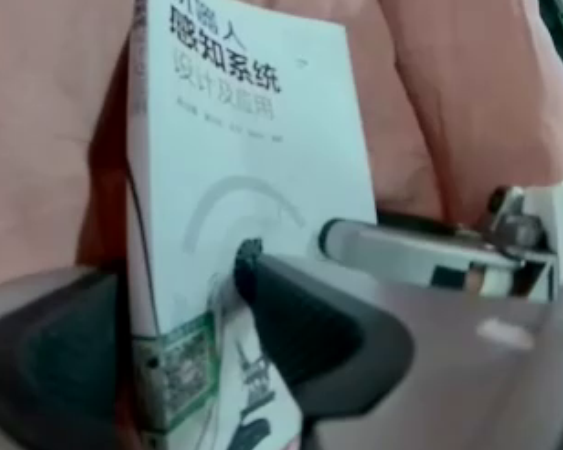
please estimate depth for the point at (340, 37)
Report lengths in millimetres.
195
Could you estimate how far the point at (412, 251) is from the camera? Report lengths in millimetres.
147
Measured from the camera, is the point at (145, 21) farther than the point at (271, 322)? (yes/no)
no
Which one's further back, the point at (311, 231) or the point at (419, 0)?
point at (419, 0)
Distance of the point at (145, 21) relative to the point at (419, 0)? Report lengths in millimetres.
253
The point at (297, 41) is how far from the camera? Report lengths in millimetres.
160
